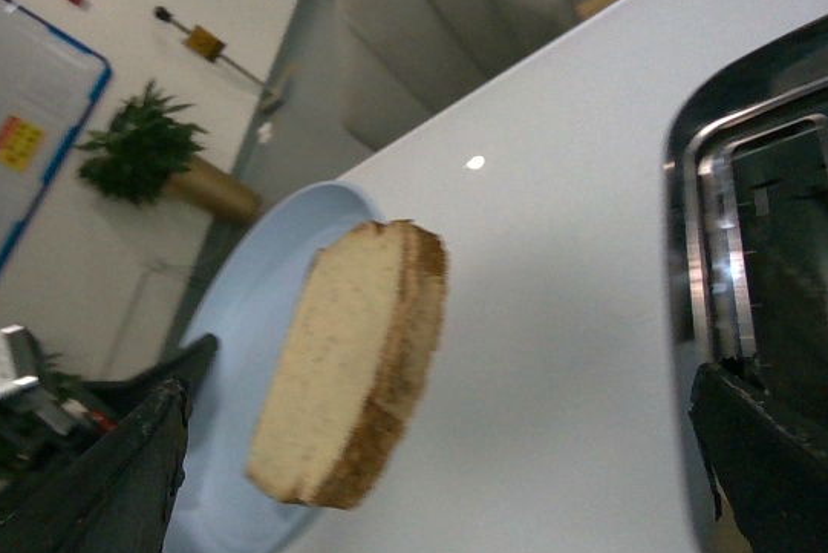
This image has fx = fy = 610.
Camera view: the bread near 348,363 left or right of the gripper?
That's left.

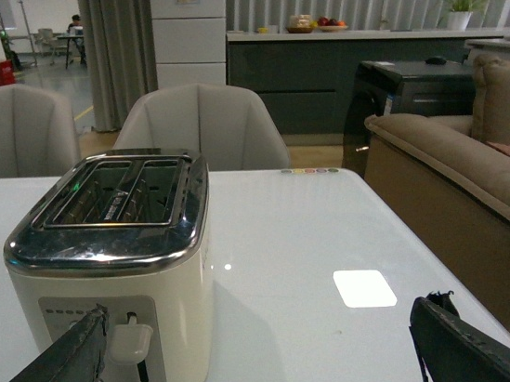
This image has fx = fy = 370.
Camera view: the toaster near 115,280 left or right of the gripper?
That's left.

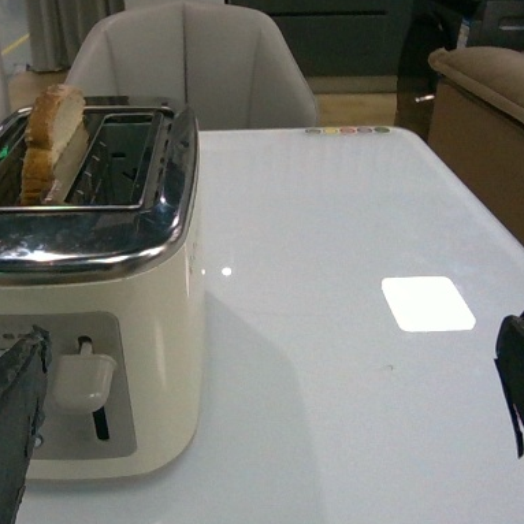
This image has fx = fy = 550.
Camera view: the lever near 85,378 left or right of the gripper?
That's left.

